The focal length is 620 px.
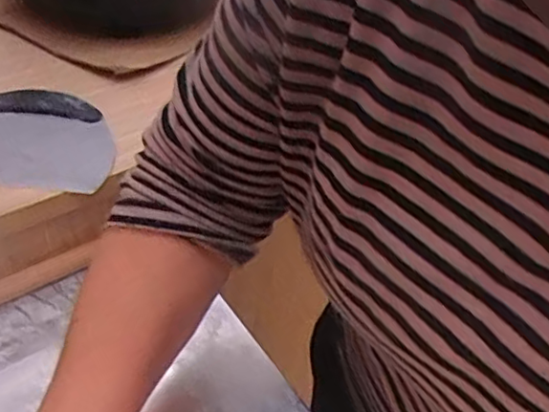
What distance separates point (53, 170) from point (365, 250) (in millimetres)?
331

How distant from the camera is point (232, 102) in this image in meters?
0.34

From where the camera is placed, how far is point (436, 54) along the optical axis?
25.1cm

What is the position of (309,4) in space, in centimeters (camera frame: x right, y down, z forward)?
(1.6, -9.1, 27.4)

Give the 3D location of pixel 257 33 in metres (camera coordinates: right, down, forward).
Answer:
(-0.008, -0.086, 0.306)

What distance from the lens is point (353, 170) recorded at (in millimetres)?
292

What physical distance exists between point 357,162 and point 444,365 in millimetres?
98

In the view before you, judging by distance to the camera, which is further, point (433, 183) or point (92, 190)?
point (92, 190)

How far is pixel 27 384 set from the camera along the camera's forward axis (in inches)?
18.77

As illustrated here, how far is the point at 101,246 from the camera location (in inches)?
14.62

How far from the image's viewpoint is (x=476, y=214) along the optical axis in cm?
26.2

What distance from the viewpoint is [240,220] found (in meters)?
0.41

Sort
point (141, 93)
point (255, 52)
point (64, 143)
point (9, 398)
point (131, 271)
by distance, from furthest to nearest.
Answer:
point (141, 93), point (64, 143), point (9, 398), point (131, 271), point (255, 52)

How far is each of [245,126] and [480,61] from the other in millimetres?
146

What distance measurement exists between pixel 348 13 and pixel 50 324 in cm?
38.1

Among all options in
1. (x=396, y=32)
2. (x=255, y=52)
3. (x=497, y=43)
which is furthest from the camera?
(x=255, y=52)

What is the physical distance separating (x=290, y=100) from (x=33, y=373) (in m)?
0.32

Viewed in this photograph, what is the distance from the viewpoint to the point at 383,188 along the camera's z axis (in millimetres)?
286

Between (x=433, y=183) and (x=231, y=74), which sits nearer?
(x=433, y=183)

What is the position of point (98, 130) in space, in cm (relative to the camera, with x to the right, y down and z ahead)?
(-16.2, -7.0, 56.0)

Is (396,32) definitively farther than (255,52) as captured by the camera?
No

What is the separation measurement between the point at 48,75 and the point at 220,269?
0.34m

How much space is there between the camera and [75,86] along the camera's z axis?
603 mm
